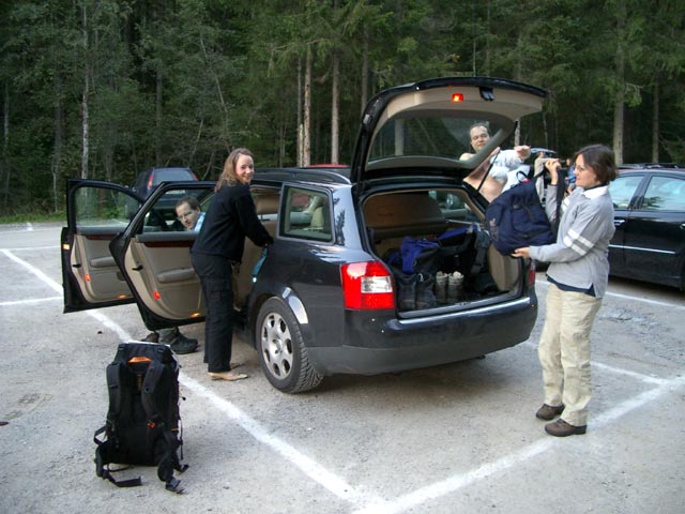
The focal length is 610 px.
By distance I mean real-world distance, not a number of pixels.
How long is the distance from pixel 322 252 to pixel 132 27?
31.0m

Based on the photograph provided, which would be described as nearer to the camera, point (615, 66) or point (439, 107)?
point (439, 107)

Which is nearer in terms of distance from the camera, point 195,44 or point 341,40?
point 341,40

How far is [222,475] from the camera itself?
3.40 m

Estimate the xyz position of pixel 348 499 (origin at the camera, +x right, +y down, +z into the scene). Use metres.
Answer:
(0.03, 1.25, 3.16)

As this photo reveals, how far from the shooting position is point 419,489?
3232mm

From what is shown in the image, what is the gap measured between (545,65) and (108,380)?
893 inches

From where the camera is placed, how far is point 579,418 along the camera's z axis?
12.6ft

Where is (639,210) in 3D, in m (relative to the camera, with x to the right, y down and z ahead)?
(3.81, -0.60, 7.86)

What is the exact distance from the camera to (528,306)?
14.9ft

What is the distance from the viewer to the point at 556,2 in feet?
74.7

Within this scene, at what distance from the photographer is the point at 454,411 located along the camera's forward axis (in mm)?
4277

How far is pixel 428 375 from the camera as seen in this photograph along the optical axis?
16.4 feet

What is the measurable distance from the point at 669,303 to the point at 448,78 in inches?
200

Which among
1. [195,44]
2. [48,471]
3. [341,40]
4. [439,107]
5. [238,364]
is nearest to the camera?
[48,471]

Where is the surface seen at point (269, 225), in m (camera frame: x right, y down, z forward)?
(-0.66, -0.28, 5.50)

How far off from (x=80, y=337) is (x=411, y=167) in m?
3.74

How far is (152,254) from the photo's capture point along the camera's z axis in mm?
5188

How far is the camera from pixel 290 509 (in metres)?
3.07

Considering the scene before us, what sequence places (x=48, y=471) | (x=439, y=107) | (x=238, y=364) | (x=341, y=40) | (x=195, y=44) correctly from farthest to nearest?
(x=195, y=44)
(x=341, y=40)
(x=238, y=364)
(x=439, y=107)
(x=48, y=471)

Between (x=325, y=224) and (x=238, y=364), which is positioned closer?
(x=325, y=224)

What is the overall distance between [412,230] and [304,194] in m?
1.24

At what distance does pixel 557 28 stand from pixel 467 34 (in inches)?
157
